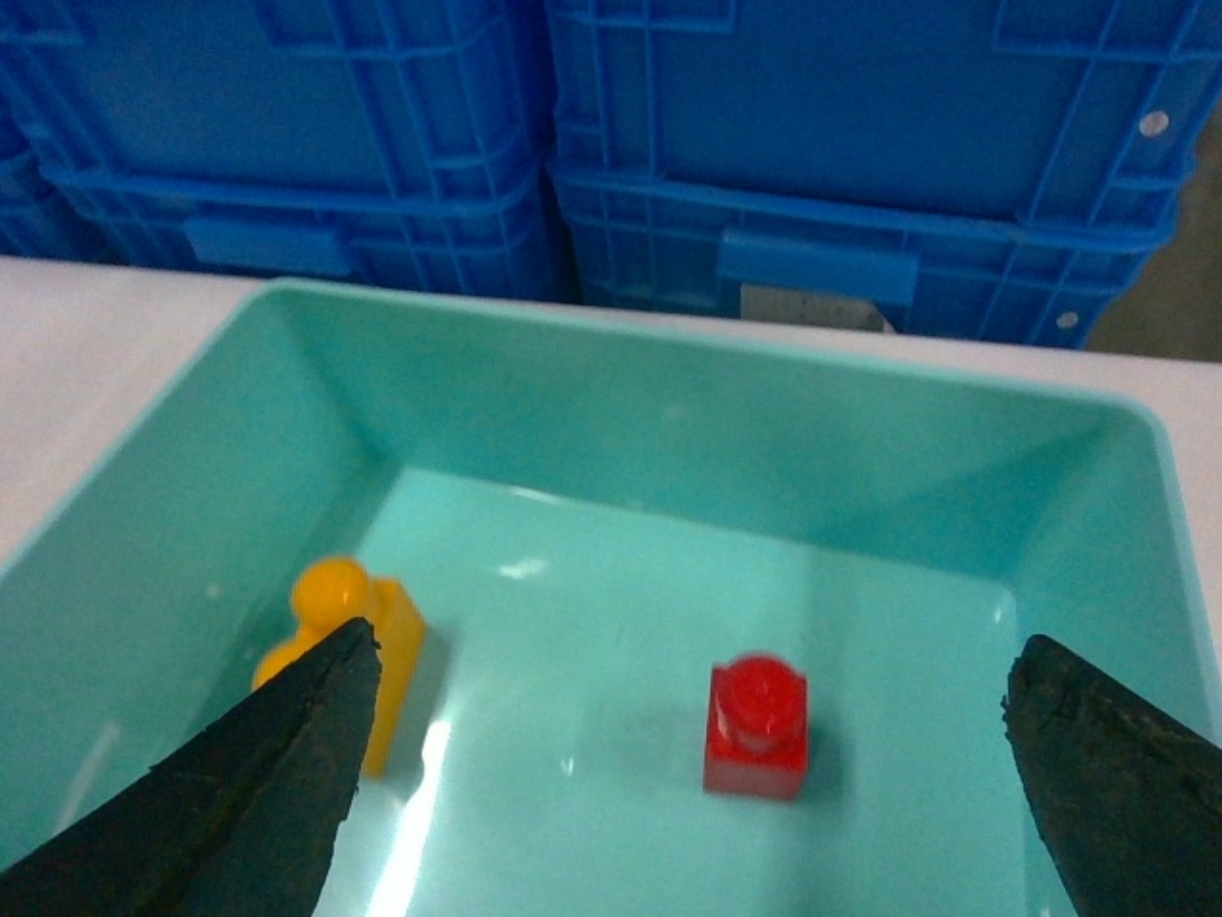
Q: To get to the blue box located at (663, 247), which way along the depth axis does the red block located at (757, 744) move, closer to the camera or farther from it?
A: farther
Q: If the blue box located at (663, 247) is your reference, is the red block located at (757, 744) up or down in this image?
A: down
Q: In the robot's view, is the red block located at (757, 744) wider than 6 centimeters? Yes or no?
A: no
